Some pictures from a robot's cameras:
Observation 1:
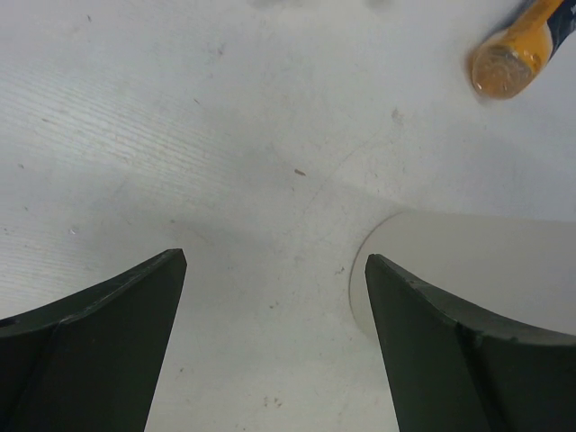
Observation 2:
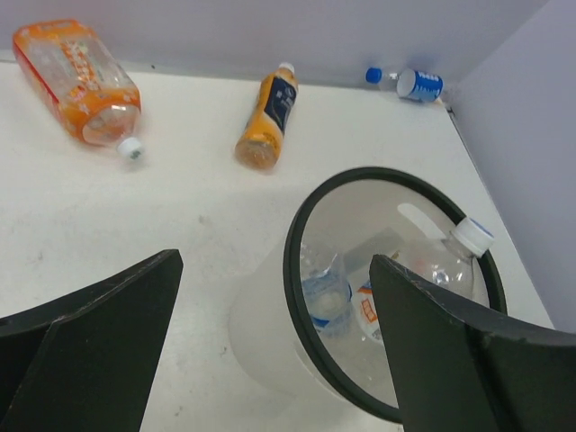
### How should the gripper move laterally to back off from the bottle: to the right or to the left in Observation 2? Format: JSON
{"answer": "right"}

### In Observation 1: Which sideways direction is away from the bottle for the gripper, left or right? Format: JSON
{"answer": "left"}

